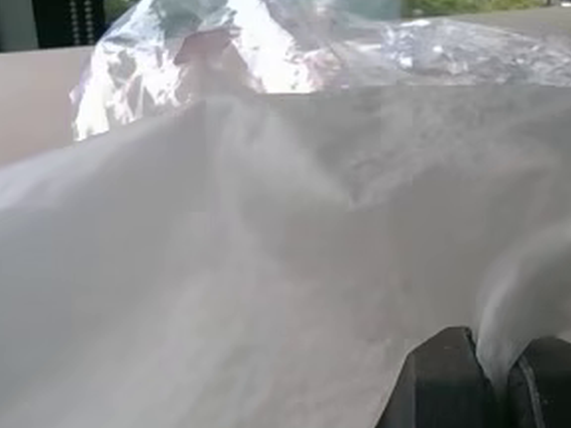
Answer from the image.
### need distance the bag at column 177, row 389 to the surface at column 393, row 411
52 mm

### Estimate the distance from the camera to the bag at column 177, row 389.
118 mm

### From where the camera sits, does the surface at column 234, row 361 lie nearer than the surface at column 492, row 331? Reply YES or NO.
NO

